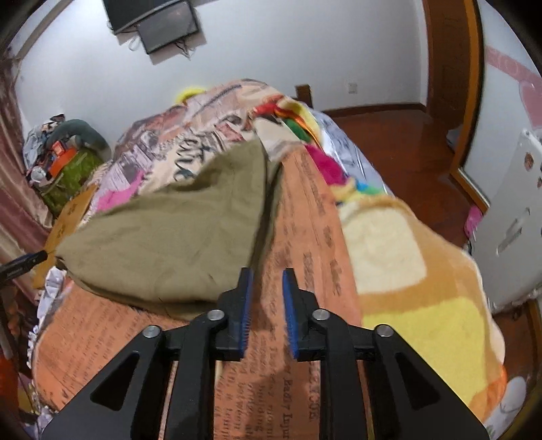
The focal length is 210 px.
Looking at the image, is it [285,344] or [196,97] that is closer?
[285,344]

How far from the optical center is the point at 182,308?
171mm

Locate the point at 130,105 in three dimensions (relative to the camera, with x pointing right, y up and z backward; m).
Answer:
(-1.047, 0.929, -1.186)

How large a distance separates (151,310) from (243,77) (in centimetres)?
157.3

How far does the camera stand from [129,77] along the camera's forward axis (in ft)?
3.322

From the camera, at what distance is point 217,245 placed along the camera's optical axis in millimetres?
242

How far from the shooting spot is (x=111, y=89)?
40.48 inches

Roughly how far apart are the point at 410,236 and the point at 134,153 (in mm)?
856

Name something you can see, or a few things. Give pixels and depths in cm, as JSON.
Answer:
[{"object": "yellow-orange blanket", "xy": [407, 271], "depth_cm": 16.9}]

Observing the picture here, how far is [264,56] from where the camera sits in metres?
1.135

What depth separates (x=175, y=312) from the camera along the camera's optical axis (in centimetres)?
16.9

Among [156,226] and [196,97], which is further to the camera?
[196,97]

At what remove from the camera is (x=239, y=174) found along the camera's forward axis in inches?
13.35

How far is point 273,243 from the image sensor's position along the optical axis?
0.872ft

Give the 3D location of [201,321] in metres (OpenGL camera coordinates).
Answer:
(-0.024, -0.037, -0.071)

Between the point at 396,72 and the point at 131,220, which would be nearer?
the point at 131,220

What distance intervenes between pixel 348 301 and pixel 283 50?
1.617m

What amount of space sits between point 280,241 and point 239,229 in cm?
5.4
